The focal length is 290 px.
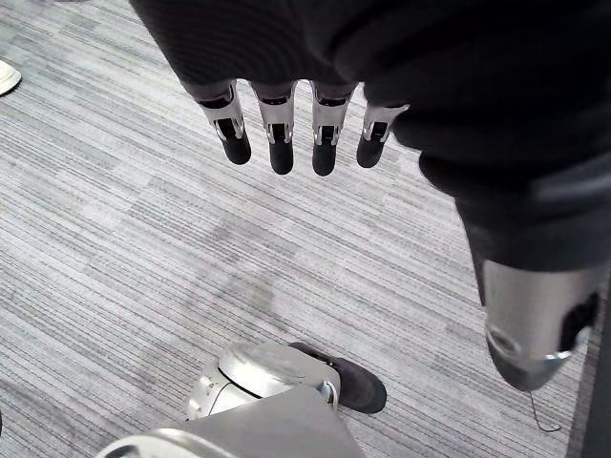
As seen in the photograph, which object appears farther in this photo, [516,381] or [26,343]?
[26,343]

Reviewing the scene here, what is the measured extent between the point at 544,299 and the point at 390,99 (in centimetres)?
6.3

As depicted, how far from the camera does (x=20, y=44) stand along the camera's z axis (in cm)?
72.2

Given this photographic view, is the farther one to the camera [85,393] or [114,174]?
[114,174]

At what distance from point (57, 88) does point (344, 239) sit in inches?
30.17

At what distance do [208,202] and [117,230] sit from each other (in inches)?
7.21

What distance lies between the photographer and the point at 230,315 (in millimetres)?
546

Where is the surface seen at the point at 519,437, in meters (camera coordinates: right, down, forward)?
(0.354, 0.344, 0.498)

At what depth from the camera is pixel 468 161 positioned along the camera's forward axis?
0.065 m

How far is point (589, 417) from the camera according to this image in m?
0.510

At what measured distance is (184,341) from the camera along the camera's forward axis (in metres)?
0.526

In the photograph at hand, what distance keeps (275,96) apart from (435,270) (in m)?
0.558

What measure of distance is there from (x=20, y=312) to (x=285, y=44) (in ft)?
2.344

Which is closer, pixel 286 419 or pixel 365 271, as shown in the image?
pixel 286 419

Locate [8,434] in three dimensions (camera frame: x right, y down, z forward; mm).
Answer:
(-502, 323, 459)

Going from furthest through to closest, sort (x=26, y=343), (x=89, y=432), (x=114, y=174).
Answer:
(x=114, y=174) → (x=26, y=343) → (x=89, y=432)

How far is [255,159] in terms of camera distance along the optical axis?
662 mm

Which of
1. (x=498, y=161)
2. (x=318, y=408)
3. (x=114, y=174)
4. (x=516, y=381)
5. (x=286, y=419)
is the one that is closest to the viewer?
(x=498, y=161)

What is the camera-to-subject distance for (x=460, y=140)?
63 millimetres

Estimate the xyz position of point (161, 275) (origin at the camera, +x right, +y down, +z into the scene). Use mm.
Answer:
(-295, 73, 563)

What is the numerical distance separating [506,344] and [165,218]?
24.86 inches

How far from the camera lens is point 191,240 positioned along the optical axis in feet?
1.933

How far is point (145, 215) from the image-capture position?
598mm
